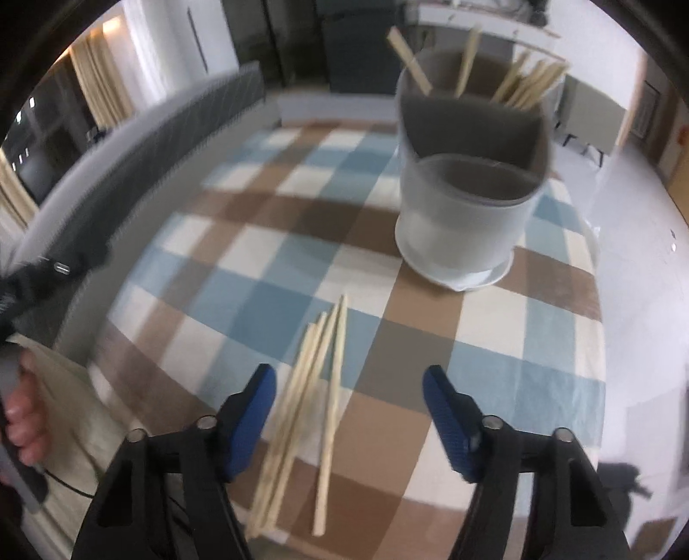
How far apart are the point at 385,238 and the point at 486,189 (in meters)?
0.127

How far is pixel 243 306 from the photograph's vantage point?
239mm

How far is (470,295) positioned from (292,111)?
1.730 m

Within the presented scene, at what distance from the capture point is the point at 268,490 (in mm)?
153

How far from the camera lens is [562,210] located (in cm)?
26.9

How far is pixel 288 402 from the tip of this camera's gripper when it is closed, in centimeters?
8.8

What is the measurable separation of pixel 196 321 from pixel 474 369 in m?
0.260

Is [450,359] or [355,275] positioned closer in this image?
[450,359]

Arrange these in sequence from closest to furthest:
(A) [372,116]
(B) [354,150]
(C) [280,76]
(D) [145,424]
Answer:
(D) [145,424]
(B) [354,150]
(A) [372,116]
(C) [280,76]

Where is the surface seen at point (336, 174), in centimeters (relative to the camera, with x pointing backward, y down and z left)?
(-33.0, -16.8, 2.0)

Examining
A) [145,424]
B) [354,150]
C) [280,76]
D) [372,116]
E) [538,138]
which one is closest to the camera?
[538,138]

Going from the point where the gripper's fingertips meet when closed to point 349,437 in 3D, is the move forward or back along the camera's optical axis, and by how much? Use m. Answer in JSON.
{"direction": "forward", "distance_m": 0.045}

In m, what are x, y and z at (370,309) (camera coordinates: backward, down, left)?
(-0.225, 0.008, -0.016)

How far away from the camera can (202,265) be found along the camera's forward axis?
0.899ft

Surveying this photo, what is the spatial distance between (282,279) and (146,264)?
22.9cm

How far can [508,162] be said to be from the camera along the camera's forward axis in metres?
0.159

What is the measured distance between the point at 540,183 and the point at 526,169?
0.039 m

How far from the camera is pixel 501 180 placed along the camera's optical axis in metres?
0.141

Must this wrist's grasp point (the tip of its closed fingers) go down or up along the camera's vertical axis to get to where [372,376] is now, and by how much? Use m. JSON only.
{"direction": "down", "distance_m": 0.022}

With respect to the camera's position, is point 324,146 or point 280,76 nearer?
point 324,146

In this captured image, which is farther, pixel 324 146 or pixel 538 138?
pixel 324 146

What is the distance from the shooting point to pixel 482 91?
0.141 m

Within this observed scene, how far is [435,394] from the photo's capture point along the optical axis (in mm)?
95

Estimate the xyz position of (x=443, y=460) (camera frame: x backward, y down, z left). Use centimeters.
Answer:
(-15.7, 11.5, -6.7)

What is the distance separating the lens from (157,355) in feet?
0.722

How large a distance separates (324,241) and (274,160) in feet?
0.710

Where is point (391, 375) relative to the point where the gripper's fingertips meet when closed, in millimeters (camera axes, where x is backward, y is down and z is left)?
(-65, 21, -29)
